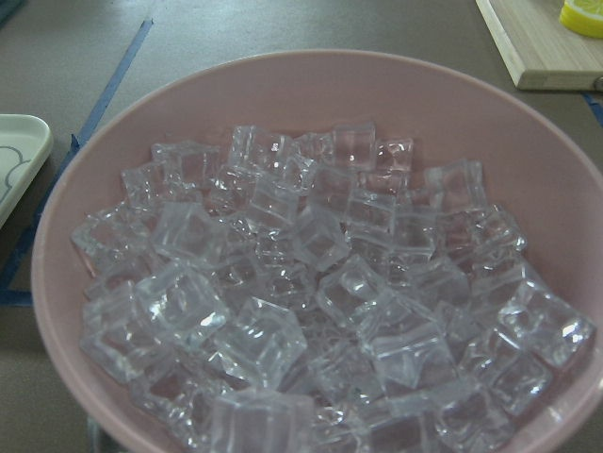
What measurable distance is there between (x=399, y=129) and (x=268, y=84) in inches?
2.86

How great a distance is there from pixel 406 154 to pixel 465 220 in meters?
0.048

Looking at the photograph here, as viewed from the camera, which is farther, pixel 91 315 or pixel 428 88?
pixel 428 88

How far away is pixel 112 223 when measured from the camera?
18.0 centimetres

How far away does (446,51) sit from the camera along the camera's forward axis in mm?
405

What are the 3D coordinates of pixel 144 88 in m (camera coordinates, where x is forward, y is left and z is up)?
(0.373, 0.134, 0.120)

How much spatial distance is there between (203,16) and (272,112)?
28.3 cm

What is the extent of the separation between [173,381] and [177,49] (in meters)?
0.360

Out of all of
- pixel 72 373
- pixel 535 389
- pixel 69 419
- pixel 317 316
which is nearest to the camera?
pixel 72 373

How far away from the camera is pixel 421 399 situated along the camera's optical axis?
13.5cm

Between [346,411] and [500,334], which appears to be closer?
[346,411]

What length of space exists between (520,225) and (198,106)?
6.38 inches

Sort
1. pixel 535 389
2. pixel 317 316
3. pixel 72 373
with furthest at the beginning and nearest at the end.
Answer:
pixel 317 316, pixel 535 389, pixel 72 373

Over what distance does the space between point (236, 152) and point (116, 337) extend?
0.109 m

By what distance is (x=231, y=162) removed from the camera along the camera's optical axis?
0.709 ft

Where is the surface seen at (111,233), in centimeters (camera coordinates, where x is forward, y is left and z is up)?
(17.7, 7.7, -0.2)

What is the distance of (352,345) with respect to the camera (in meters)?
0.155

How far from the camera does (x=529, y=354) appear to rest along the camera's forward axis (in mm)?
149

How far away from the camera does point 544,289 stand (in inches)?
6.51

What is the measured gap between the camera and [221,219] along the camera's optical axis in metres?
0.201

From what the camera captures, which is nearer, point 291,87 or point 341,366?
point 341,366

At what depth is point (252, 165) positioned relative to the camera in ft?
0.725

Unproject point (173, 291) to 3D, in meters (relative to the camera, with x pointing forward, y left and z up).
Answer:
(0.160, 0.047, -0.023)
